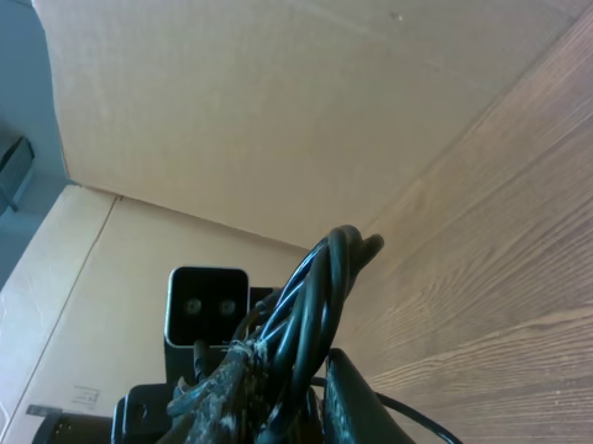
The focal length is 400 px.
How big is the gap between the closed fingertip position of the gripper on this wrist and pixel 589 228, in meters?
0.482

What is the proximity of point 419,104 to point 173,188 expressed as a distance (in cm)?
62.3

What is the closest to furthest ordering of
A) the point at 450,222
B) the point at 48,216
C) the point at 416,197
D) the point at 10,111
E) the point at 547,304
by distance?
the point at 547,304, the point at 450,222, the point at 416,197, the point at 48,216, the point at 10,111

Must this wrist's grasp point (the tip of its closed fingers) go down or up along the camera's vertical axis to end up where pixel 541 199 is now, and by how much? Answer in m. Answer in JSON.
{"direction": "up", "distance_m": 0.064}

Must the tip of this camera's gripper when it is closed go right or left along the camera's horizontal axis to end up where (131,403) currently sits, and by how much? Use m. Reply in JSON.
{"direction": "left", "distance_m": 0.074}

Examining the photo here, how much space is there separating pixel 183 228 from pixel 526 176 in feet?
2.883

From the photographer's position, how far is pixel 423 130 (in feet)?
2.443

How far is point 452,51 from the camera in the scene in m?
0.607

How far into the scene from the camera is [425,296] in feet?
2.327

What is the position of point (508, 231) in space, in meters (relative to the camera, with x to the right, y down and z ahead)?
(0.299, 0.013, 0.562)

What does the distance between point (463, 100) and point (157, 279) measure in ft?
2.732

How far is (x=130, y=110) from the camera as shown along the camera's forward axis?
2.635ft

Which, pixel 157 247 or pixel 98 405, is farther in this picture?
pixel 157 247

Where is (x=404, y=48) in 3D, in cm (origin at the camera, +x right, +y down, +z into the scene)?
(16.7, -26.9, 61.6)

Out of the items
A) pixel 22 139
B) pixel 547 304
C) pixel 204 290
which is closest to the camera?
pixel 204 290

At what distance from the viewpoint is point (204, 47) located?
25.95 inches

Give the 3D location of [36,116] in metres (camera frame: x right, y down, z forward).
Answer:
(-2.238, -0.909, 3.422)

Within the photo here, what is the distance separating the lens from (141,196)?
3.503 feet

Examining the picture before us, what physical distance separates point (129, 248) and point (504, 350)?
35.82 inches

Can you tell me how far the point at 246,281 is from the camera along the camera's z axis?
22.4cm

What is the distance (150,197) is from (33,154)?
11.361ft

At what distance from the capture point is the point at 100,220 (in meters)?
1.082

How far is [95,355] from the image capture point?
918mm

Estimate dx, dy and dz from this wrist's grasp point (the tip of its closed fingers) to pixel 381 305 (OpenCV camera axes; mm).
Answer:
(181, 144, 763)

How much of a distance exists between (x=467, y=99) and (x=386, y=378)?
527mm

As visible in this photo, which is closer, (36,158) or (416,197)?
(416,197)

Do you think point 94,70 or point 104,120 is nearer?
point 94,70
